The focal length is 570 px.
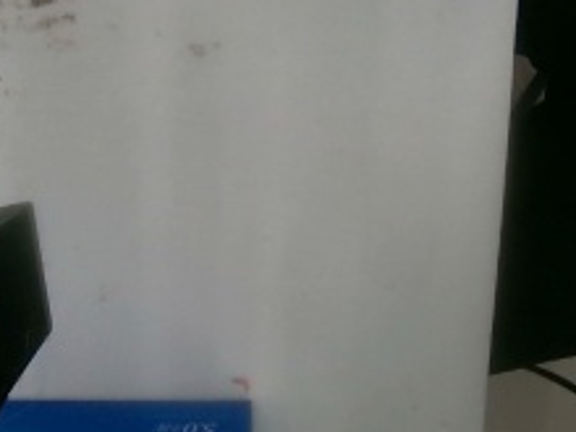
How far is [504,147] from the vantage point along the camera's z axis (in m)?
0.306

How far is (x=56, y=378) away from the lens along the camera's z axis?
1.062 feet

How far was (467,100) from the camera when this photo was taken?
298mm

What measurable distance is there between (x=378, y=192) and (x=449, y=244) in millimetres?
50

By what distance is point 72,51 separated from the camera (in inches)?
11.08

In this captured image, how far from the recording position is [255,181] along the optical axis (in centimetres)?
30.3

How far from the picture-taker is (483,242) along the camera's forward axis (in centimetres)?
31.8

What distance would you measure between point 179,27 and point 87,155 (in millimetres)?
82

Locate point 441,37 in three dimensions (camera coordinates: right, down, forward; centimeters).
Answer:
(7.8, -9.1, 29.0)

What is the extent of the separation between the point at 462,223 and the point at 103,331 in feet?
0.684

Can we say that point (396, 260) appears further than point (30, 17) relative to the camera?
Yes

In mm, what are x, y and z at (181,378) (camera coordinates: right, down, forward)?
(-61, 94, 328)

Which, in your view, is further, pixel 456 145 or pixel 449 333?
pixel 449 333

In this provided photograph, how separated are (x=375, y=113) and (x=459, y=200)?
0.218 ft

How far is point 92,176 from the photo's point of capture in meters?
0.297

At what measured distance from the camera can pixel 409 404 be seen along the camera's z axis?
1.113ft

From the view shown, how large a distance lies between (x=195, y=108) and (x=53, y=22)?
0.269 feet

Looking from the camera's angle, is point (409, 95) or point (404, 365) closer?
point (409, 95)

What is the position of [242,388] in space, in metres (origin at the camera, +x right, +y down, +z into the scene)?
(-0.027, 0.100, 0.331)

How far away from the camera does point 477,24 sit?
28.9cm

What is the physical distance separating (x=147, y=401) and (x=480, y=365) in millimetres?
194
